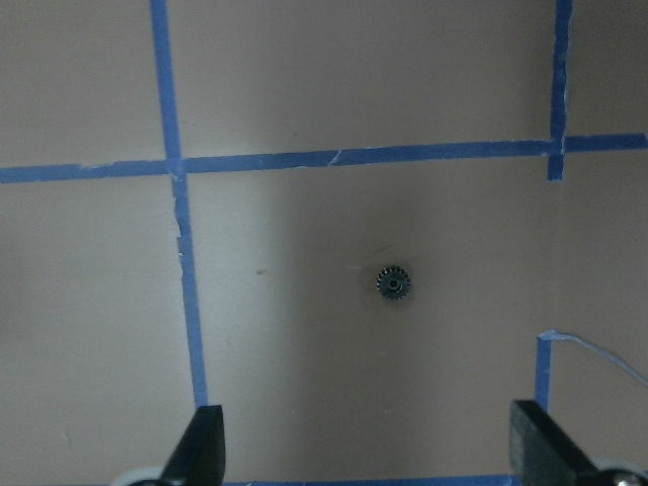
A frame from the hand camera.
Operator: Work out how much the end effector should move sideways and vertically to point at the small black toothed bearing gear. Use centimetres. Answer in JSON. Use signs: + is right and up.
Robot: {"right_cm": 3.0, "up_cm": 1.4}
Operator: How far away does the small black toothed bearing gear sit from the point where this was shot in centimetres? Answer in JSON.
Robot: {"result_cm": 31.4}
